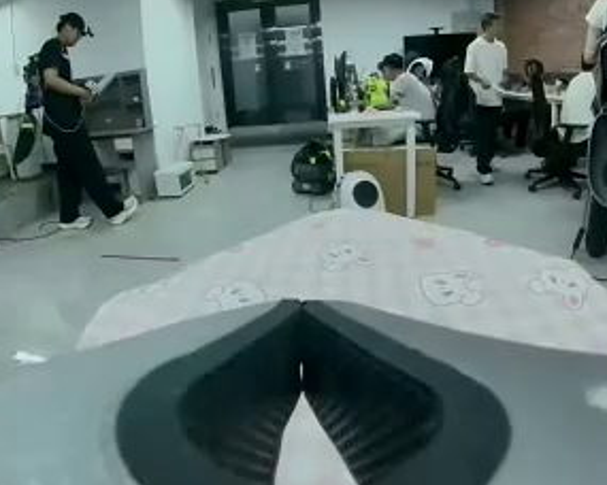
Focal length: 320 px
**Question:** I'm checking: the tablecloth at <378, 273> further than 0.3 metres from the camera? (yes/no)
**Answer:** yes

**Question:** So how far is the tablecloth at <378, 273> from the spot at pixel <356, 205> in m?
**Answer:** Looks like 1.59 metres.

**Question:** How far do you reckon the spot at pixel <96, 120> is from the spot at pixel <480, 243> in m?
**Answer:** Close to 3.63 metres.

